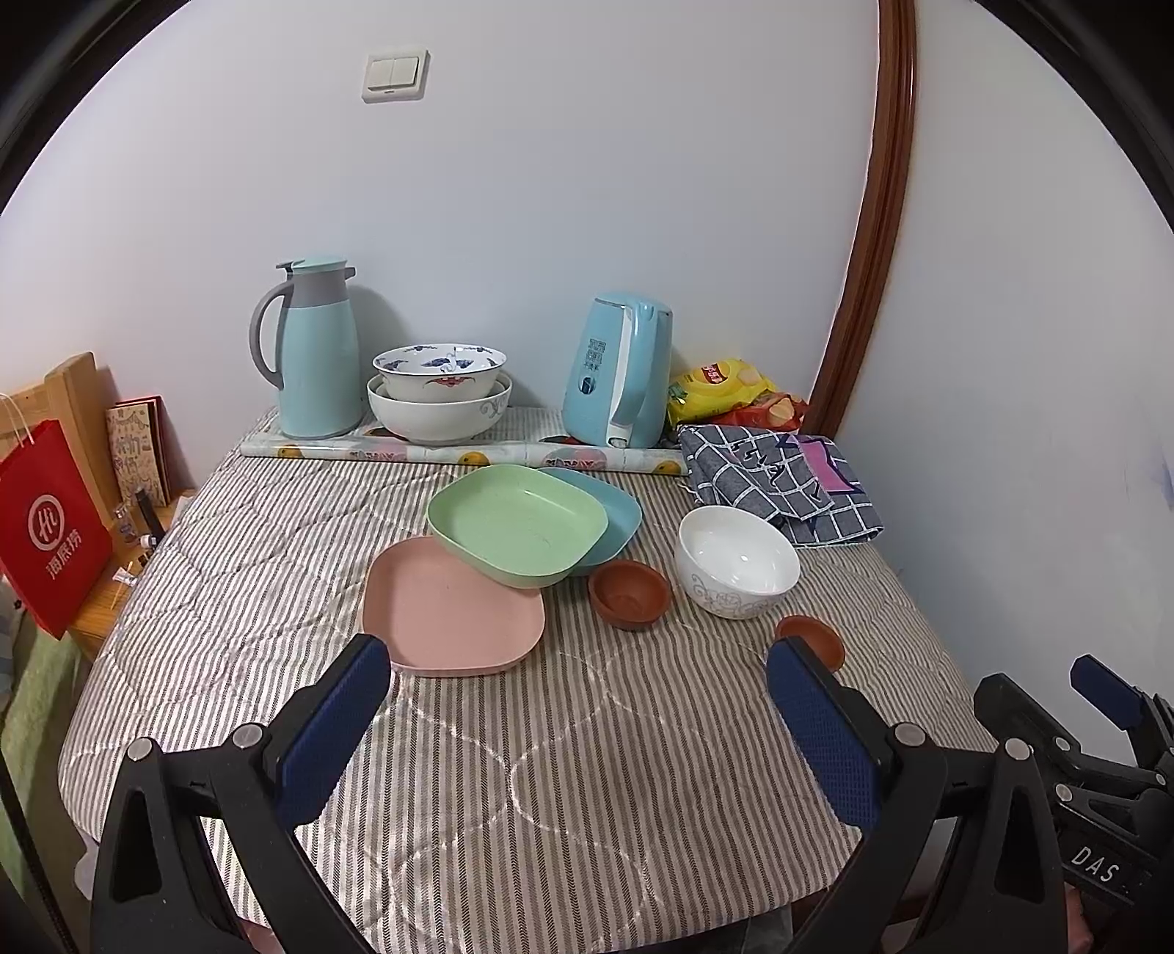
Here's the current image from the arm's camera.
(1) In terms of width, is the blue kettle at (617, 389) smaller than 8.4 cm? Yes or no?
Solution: No.
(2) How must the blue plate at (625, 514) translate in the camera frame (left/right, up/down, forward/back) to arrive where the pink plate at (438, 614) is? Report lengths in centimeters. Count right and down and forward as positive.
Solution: -16.5, 8.1, -12.0
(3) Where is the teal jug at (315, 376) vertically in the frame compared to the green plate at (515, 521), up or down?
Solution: up
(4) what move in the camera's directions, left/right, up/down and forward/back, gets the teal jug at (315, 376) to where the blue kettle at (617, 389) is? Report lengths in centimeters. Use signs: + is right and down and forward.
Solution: 38.8, 2.2, 5.6
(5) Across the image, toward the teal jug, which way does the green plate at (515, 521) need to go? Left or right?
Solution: left
